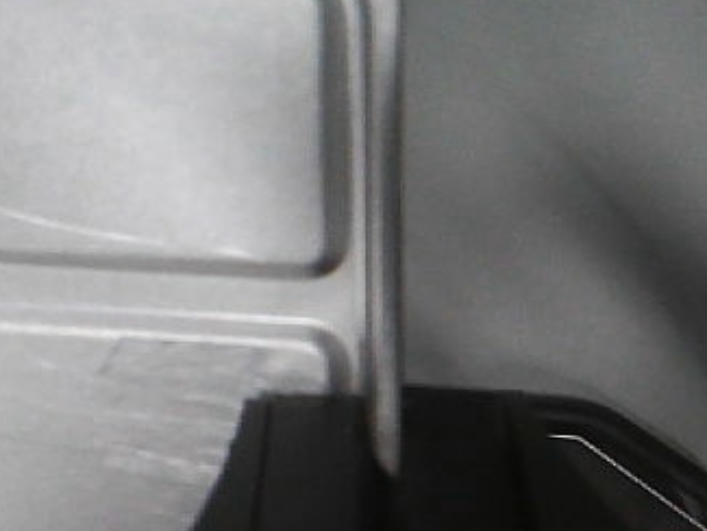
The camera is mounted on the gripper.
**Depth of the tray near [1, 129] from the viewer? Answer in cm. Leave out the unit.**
14

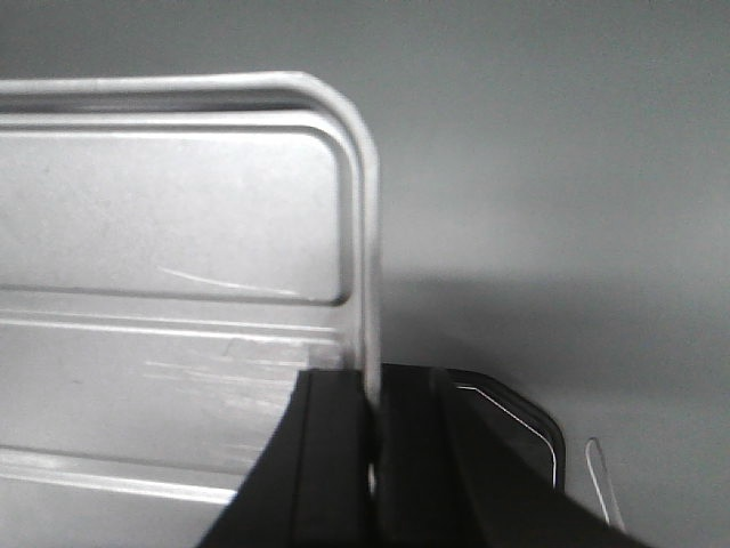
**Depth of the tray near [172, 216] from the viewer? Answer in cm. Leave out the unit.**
14

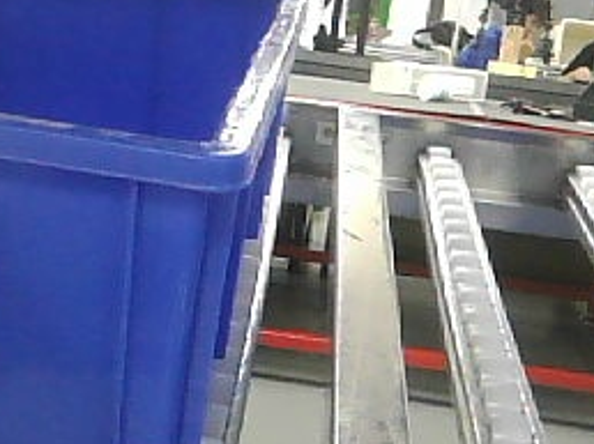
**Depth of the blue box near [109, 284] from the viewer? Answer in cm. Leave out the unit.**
45

